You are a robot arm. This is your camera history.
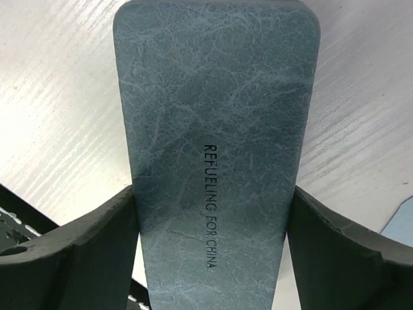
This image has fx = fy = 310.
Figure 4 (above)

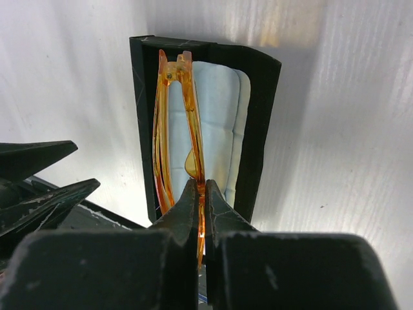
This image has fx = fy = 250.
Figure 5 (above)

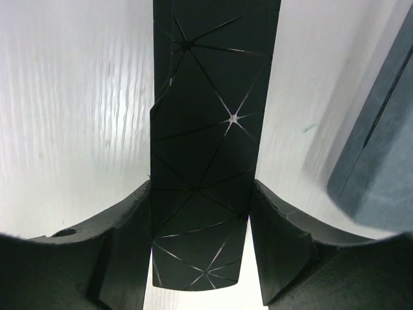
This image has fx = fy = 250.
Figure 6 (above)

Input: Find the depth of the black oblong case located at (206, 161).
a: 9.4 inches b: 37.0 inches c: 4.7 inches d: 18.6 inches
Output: c
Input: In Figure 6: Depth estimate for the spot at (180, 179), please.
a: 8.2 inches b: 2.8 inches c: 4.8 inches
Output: c
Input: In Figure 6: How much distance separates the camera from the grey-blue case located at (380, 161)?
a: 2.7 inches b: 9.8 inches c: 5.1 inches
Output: c
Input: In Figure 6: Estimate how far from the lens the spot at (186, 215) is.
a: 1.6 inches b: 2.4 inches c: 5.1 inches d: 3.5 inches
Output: c
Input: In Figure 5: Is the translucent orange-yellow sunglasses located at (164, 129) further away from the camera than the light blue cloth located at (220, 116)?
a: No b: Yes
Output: a
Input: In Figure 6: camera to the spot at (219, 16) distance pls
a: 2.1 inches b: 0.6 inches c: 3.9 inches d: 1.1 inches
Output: c
